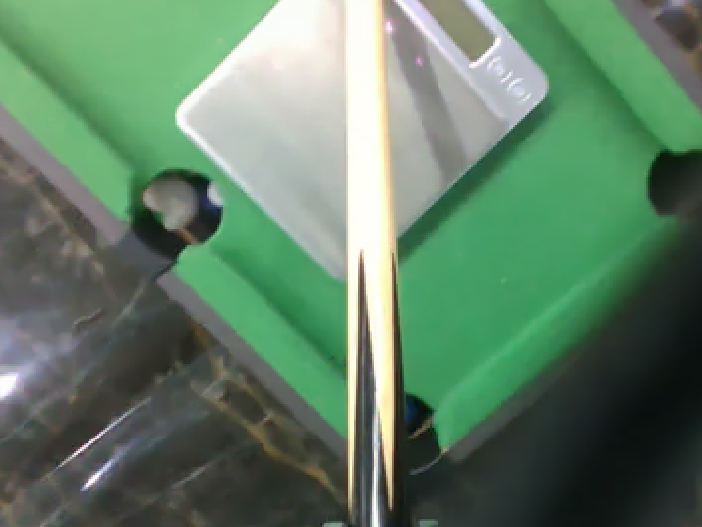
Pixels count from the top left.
**Question:** distance from camera to the surface at (32,160)? Tell me briefly.
**Answer:** That's 39.0 cm.

**Question:** What distance separates the surface at (458,146) from the camera? Tell me briefly.
**Answer:** I'd say 39.4 cm.

**Question:** Please tell me the depth of the surface at (506,311) as seen from the camera. Tell me briefly.
**Answer:** Estimated at 42.3 cm.

**Question:** What's the z-distance of the surface at (297,360) from the camera? Tell me briefly.
**Answer:** The surface at (297,360) sits about 41.2 cm away.

**Question:** What's the distance to the surface at (142,144) from the camera position? Tell me briefly.
**Answer:** 40.1 cm.

